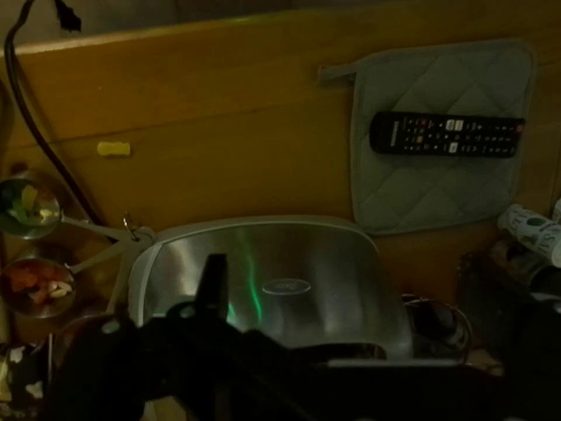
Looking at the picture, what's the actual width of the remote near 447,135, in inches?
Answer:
about 1.7 in
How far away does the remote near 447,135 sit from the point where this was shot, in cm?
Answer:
about 45.5 cm
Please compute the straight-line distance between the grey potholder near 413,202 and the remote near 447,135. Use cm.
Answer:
about 8.9 cm
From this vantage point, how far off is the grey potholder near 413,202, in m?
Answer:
about 0.506 m
